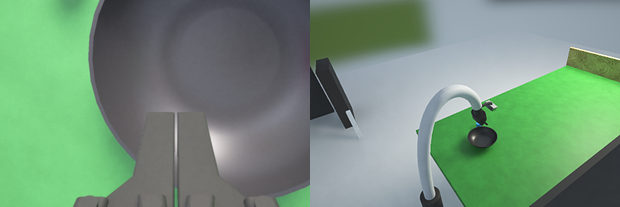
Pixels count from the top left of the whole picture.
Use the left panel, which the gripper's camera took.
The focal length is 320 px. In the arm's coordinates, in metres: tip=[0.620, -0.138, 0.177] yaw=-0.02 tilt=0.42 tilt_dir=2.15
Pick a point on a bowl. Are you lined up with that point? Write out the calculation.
Bowl: at (230, 56)
Going straight down, the gripper lands at: (218, 58)
Gap right in the picture ≈ 0.008 m
Gap up in the picture ≈ 0.001 m
Picture right, in the arm's axes = (cos(yaw), sin(yaw)) = (cos(-0.02), sin(-0.02)) = (1.000, -0.020)
Picture up, in the arm's axes = (-sin(yaw), cos(yaw)) = (0.020, 1.000)
Move = gap right * picture right + gap up * picture up = 0.008 * (1.000, -0.020) + 0.001 * (0.020, 1.000) = (0.008, 0.001) m
Goal = tip + move = (0.620, -0.138) + (0.008, 0.001) = (0.628, -0.137) m
Distance to move = sqrt(0.008^2 + 0.001^2) = 0.008 m
Lined up (within 0.02 m)? 0.008 < 0.02, so yes
